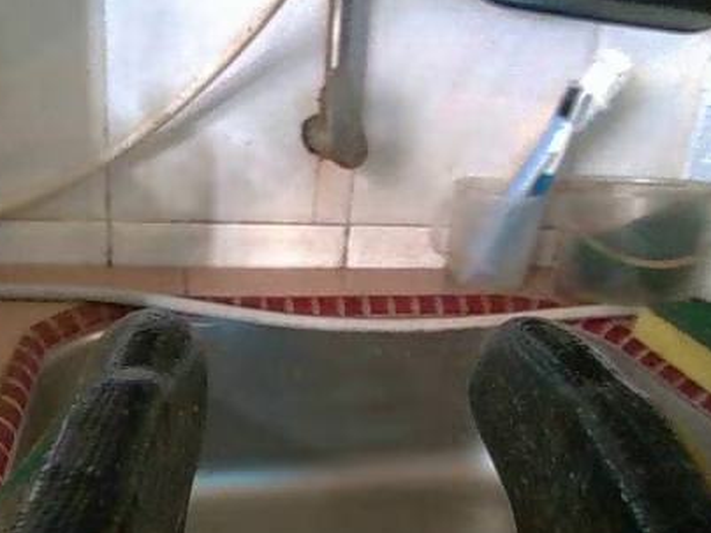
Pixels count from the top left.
* **the spot at pixel 377,333 depth from viewpoint:** 51.6 centimeters
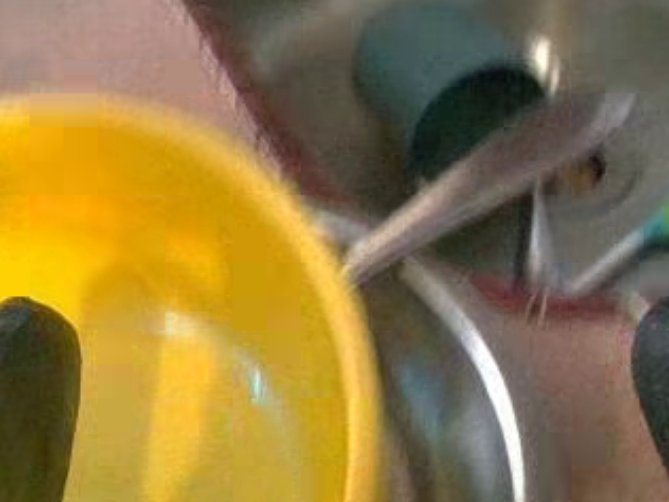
* **the spoon seen at 490,170 depth from viewpoint:** 16.4 centimeters
